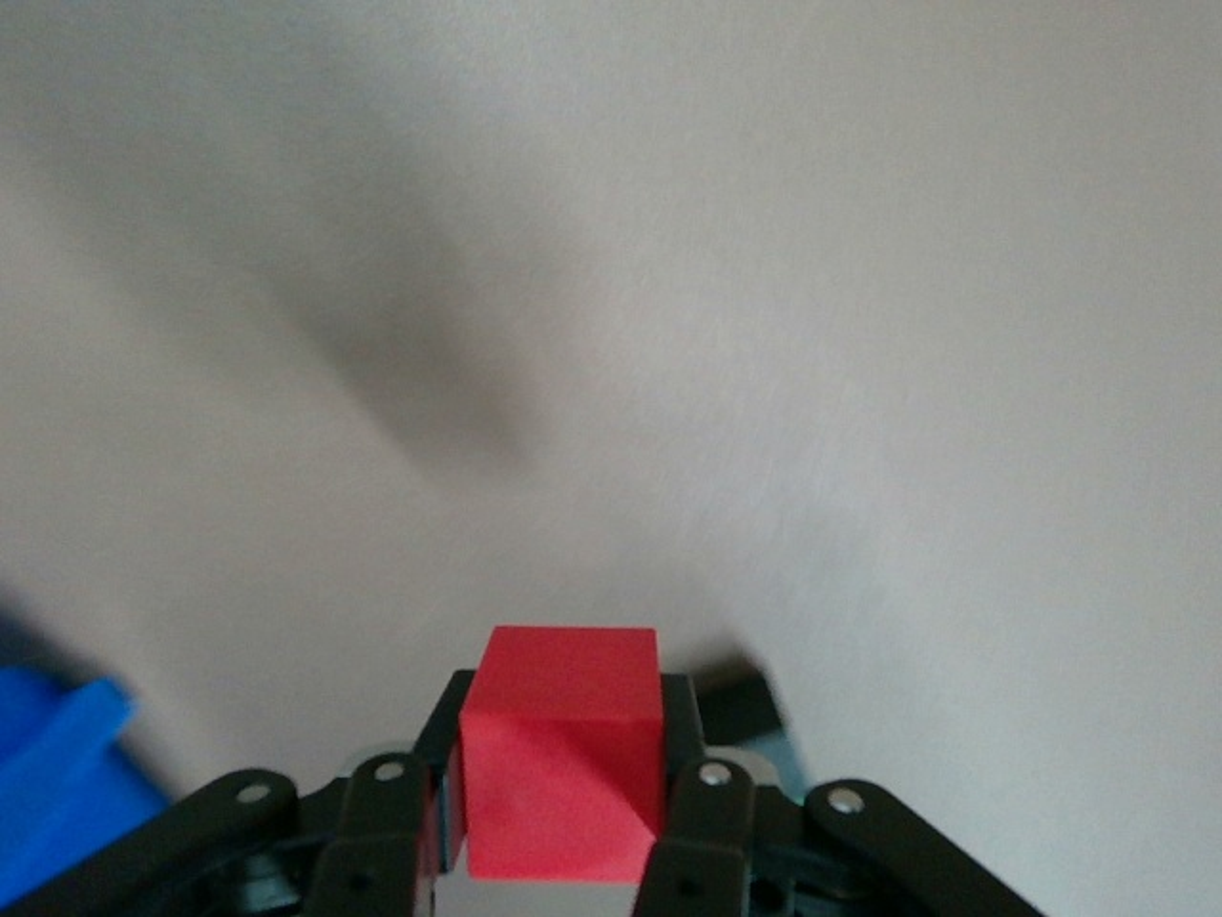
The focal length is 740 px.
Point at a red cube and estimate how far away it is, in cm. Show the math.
Pixel: (562, 711)
Edge pixels: (562, 629), (562, 879)
Size in the image = 879 - 629 = 250 px
Real size ~ 4.5 cm
Depth = focal length * real size / size in the image = 740 * 4.5 / 250 = 13.3 cm
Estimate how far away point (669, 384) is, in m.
0.23
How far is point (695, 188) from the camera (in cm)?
21.4
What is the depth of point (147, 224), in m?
0.21
